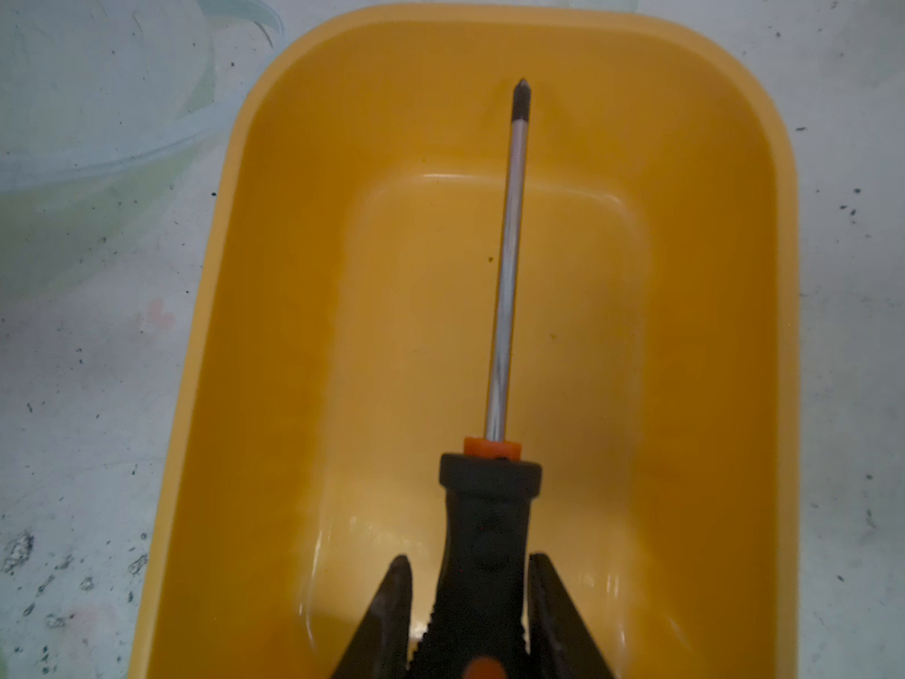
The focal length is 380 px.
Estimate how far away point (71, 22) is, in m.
0.210
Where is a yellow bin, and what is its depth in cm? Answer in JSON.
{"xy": [336, 373], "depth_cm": 16.3}
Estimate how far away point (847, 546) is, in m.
0.148
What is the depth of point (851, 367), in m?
0.157
